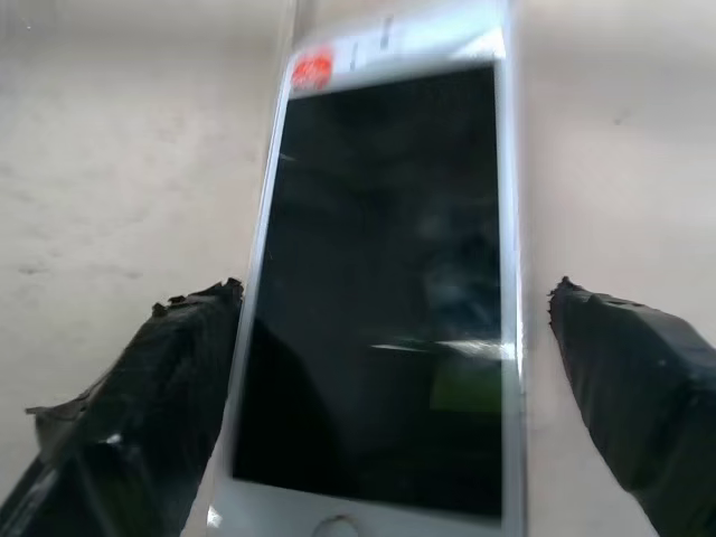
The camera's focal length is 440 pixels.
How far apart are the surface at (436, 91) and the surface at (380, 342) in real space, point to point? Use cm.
Approx. 5.8 centimetres
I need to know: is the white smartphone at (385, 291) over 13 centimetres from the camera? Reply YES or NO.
NO
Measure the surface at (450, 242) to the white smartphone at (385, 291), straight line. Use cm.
Approx. 1.6 centimetres
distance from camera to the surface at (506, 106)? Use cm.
Approx. 9.4 centimetres
